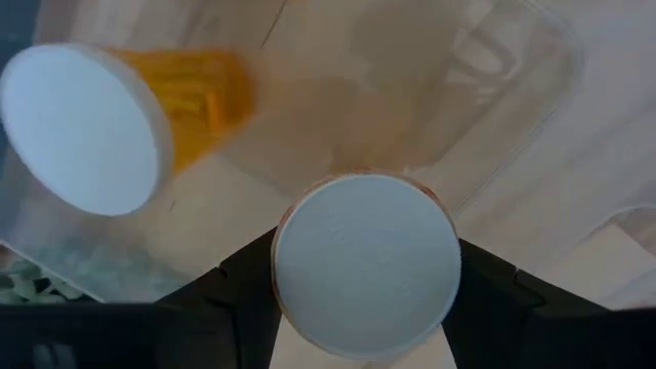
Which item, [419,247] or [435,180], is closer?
[419,247]

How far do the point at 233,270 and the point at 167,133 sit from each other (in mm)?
38

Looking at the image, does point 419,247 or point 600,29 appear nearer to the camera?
point 419,247

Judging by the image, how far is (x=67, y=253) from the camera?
0.202 m

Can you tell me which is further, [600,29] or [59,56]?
[600,29]

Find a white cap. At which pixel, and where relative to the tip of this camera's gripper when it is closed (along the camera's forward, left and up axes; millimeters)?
(366, 263), offset (-31, 2, 1)

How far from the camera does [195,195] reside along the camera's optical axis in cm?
16.9

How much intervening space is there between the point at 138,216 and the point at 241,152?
7.7 centimetres

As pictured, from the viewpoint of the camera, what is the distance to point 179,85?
9.8cm

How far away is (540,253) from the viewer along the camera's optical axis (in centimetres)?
14.8

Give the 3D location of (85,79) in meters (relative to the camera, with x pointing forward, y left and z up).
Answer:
(0.077, 0.058, 0.026)

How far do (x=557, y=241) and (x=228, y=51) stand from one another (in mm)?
163

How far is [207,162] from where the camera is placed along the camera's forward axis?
0.526 feet

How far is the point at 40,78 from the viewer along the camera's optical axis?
3.10 inches

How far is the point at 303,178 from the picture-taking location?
0.155 meters

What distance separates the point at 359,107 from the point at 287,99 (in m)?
0.031

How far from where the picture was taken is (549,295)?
0.063m

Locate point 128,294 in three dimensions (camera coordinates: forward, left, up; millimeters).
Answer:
(207, 127, -67)
